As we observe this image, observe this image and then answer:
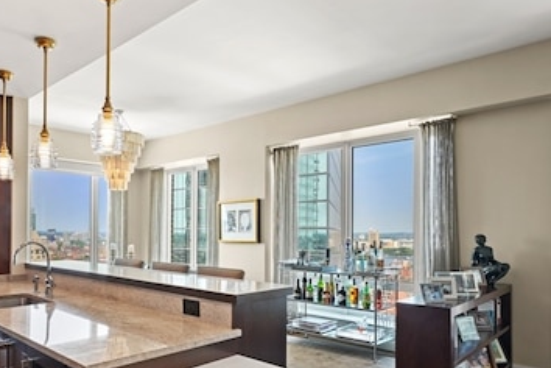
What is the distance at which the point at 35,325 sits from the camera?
6.10 feet

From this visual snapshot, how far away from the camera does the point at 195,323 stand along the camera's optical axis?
205 centimetres

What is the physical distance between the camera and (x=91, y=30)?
8.48 feet

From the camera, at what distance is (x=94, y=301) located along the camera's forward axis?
2.60 m

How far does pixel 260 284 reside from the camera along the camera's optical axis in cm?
244

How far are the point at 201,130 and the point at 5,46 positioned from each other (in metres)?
4.08

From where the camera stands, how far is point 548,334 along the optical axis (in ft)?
13.6

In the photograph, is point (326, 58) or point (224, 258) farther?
point (224, 258)

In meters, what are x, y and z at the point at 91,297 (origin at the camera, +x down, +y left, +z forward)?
(0.81, 1.33, 2.77)

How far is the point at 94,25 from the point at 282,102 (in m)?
3.26

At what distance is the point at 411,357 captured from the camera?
123 inches

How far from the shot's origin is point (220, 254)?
20.7 feet

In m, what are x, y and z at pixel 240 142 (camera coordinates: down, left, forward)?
(-0.57, 0.55, 6.22)

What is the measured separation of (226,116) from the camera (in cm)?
612

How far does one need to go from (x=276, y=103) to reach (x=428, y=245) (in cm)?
250

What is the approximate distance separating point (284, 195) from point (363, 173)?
3.41 ft

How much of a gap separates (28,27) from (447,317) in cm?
331

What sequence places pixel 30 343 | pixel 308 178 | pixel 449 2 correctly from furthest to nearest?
pixel 308 178
pixel 449 2
pixel 30 343

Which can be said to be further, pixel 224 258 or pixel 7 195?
pixel 224 258

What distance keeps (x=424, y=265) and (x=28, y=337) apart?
4.04m

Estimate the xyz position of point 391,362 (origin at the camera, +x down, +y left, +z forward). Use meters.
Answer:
(1.88, -1.18, 4.48)

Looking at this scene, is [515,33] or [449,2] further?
[515,33]

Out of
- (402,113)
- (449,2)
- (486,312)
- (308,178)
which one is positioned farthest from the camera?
(308,178)
